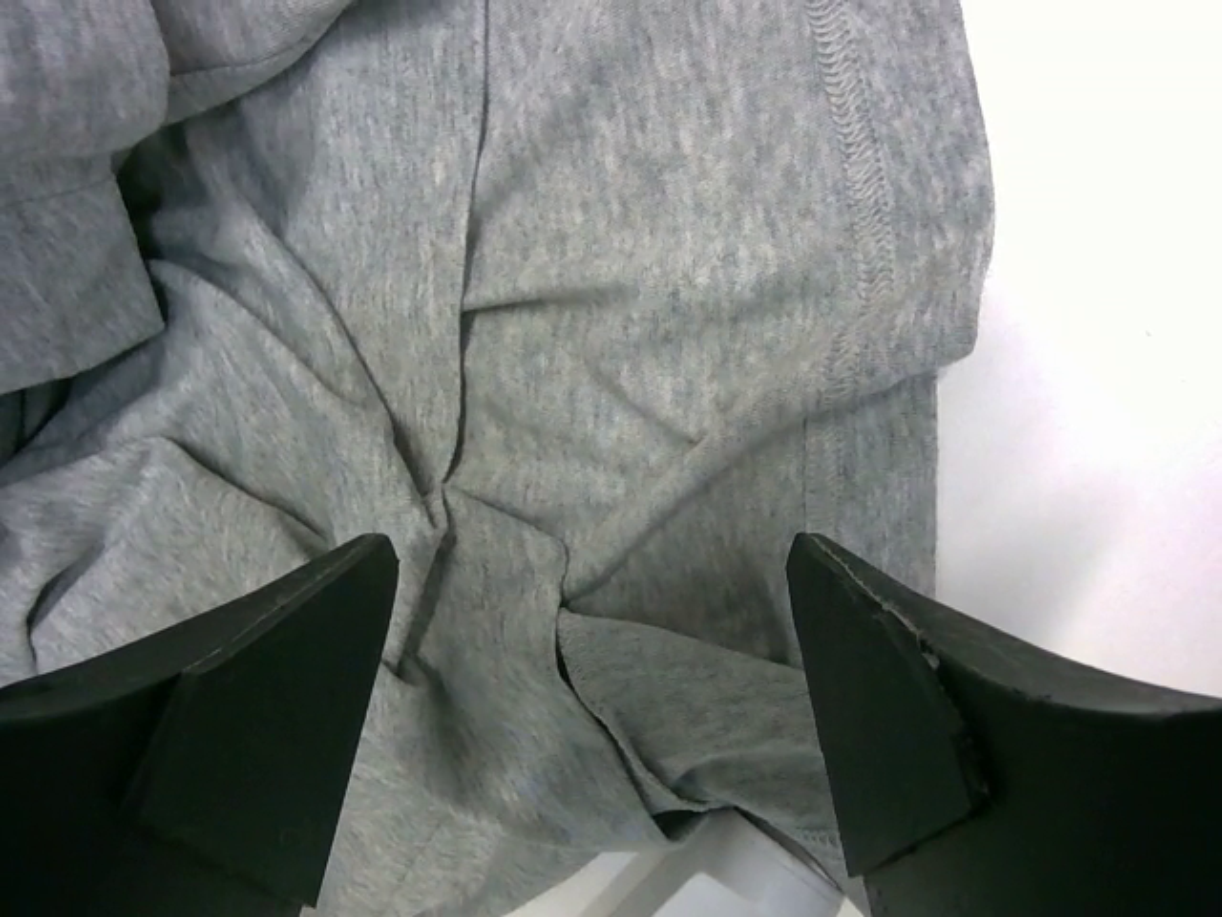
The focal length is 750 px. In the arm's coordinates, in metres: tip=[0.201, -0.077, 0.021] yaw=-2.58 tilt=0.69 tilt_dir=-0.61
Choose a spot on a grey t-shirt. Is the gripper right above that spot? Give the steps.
Grey t-shirt: pixel (631, 287)
Going straight down, the gripper lands at: (613, 524)
Offset right in the image ~ 0.007 m
Offset up in the image ~ 0.051 m
Image right, in the arm's axes = (cos(yaw), sin(yaw)) = (cos(-2.58), sin(-2.58)) = (-0.846, -0.533)
Image up, in the arm's axes = (-sin(yaw), cos(yaw)) = (0.533, -0.846)
Move = offset right * image right + offset up * image up = 0.007 * (-0.846, -0.533) + 0.051 * (0.533, -0.846) = (0.021, -0.047) m
Target = tip + move = (0.201, -0.077) + (0.021, -0.047) = (0.222, -0.124) m
Distance to move = sqrt(0.021**2 + (-0.047)**2) = 0.051 m
Lined up (within 0.02 m)? 0.051 >= 0.02, so no
